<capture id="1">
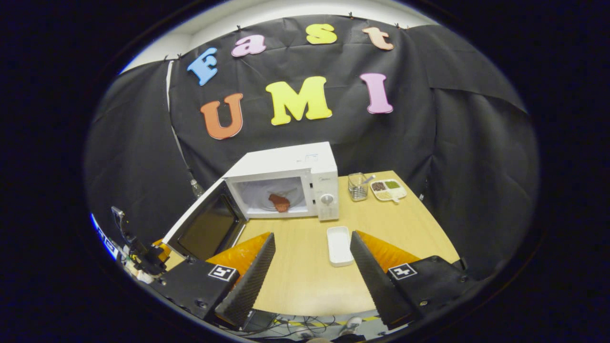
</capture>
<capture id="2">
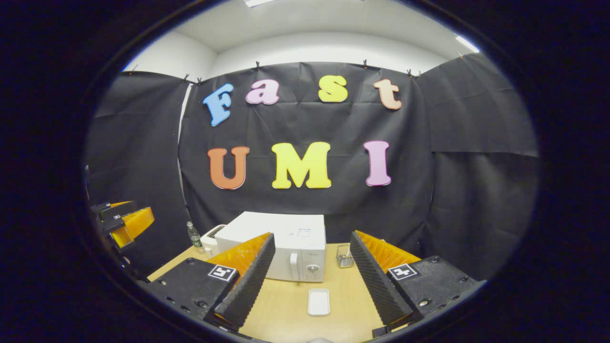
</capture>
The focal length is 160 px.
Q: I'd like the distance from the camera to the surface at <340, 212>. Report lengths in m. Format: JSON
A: {"estimate_m": 0.926}
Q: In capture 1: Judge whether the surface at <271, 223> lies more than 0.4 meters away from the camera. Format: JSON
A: {"estimate": true}
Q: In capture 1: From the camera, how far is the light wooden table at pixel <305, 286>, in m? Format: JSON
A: {"estimate_m": 0.326}
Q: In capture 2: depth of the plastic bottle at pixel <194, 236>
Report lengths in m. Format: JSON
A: {"estimate_m": 0.554}
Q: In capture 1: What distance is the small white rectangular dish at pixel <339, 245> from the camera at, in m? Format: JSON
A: {"estimate_m": 0.435}
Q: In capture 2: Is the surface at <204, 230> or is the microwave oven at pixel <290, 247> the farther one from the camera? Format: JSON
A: {"estimate": "surface at <204, 230>"}
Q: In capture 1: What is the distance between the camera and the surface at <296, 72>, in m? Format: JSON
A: {"estimate_m": 0.719}
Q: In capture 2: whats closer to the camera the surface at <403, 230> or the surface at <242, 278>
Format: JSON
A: {"estimate": "surface at <242, 278>"}
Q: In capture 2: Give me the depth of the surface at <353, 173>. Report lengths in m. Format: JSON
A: {"estimate_m": 0.898}
